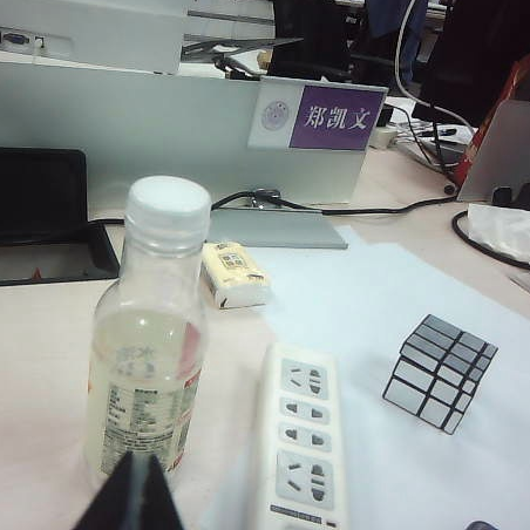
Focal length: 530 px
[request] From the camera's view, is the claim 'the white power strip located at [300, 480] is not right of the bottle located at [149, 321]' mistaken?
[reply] yes
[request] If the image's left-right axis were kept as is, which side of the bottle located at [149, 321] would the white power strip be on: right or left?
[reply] right
